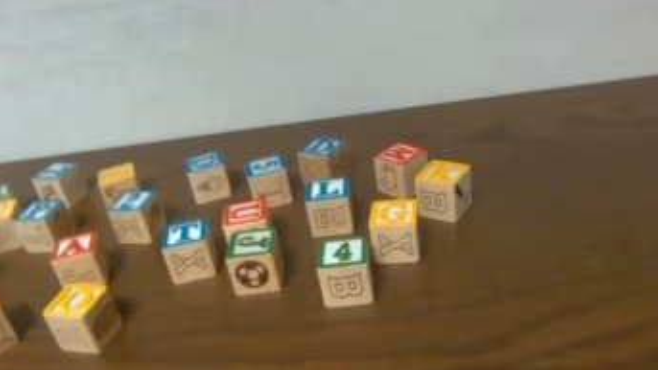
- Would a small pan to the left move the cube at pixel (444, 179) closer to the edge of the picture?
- yes
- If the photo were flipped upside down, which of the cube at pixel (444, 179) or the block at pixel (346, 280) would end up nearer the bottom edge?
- the cube
